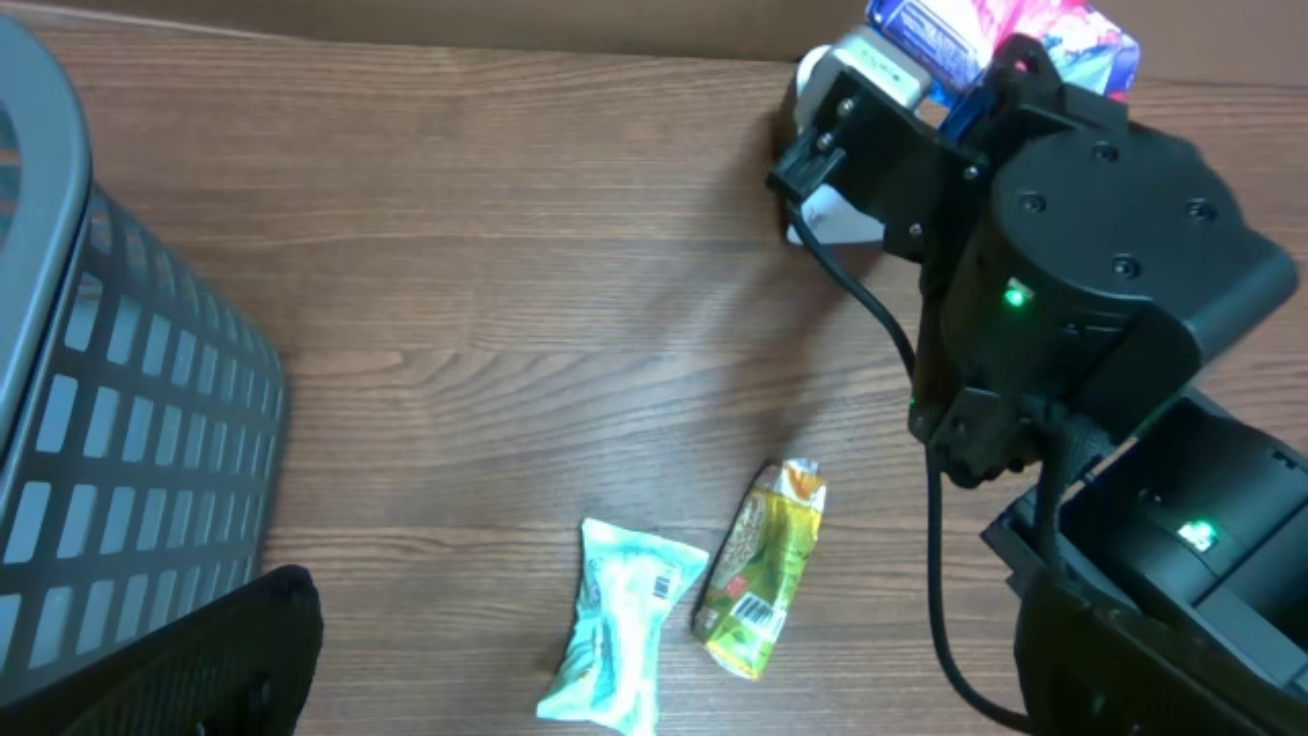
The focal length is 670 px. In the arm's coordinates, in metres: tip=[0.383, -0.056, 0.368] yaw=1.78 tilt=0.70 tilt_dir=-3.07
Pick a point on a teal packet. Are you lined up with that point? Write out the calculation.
Teal packet: pixel (642, 569)
Spot straight below the gripper: (594, 548)
Offset right in the picture ≈ 0.031 m
Offset up in the picture ≈ -0.013 m
Picture right, in the arm's axes = (cos(yaw), sin(yaw)) = (cos(1.78), sin(1.78)) = (-0.208, 0.978)
Picture up, in the arm's axes = (-sin(yaw), cos(yaw)) = (-0.978, -0.208)
Move = offset right × picture right + offset up × picture up = 0.031 × (-0.208, 0.978) + (-0.013) × (-0.978, -0.208) = (0.006, 0.033) m
New position = tip + move = (0.383, -0.056) + (0.006, 0.033) = (0.389, -0.023) m
Length of the move = √(0.006² + 0.033²) = 0.034 m
Lined up (within 0.02 m)? 0.034 ≥ 0.02, so no
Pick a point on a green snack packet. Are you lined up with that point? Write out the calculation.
Green snack packet: pixel (742, 612)
Spot straight below the gripper: (594, 548)
Offset right in the picture ≈ 0.090 m
Offset up in the picture ≈ -0.037 m
Picture right, in the arm's axes = (cos(yaw), sin(yaw)) = (cos(1.78), sin(1.78)) = (-0.208, 0.978)
Picture up, in the arm's axes = (-sin(yaw), cos(yaw)) = (-0.978, -0.208)
Move = offset right × picture right + offset up × picture up = 0.090 × (-0.208, 0.978) + (-0.037) × (-0.978, -0.208) = (0.017, 0.096) m
New position = tip + move = (0.383, -0.056) + (0.017, 0.096) = (0.400, 0.040) m
Length of the move = √(0.017² + 0.096²) = 0.097 m
Lined up (within 0.02 m)? 0.097 ≥ 0.02, so no
